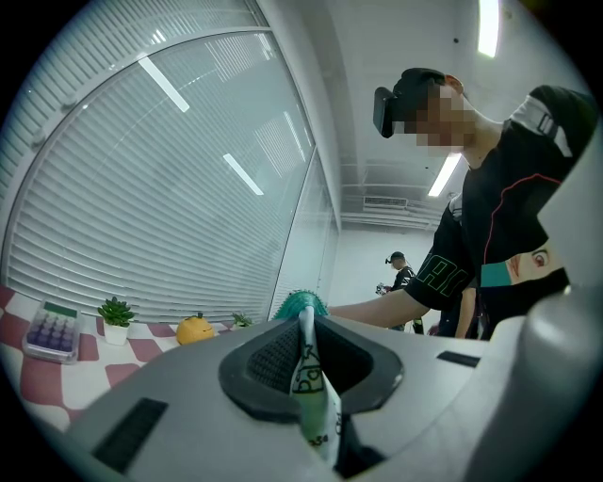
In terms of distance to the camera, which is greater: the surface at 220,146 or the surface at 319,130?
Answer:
surface at 319,130
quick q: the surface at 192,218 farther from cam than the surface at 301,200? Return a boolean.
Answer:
false
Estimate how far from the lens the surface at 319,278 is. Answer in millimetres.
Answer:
1851
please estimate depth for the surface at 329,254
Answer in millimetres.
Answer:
2249
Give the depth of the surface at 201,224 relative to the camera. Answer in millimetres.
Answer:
420
